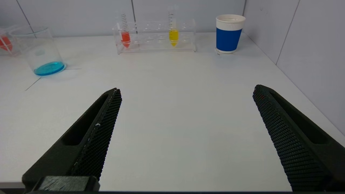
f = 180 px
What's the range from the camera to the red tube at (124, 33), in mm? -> 505
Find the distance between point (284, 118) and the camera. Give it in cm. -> 9.0
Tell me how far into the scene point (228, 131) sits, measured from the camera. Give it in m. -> 0.279
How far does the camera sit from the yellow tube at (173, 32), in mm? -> 502
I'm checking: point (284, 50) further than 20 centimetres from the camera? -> yes
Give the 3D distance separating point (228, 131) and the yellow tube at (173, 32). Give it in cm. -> 34.0
